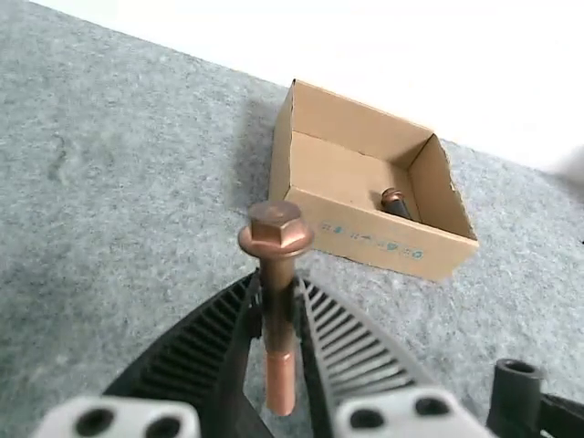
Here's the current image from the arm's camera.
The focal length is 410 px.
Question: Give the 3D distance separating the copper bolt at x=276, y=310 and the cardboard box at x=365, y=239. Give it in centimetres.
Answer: 18.6 centimetres or so.

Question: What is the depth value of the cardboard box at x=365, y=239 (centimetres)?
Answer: 29.5 centimetres, roughly.

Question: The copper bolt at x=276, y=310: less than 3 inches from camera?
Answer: nope

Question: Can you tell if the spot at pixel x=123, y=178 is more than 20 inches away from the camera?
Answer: nope

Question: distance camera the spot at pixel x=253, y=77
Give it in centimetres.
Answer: Around 44.4 centimetres.

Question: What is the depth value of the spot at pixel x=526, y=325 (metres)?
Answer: I'd estimate 0.337 metres.

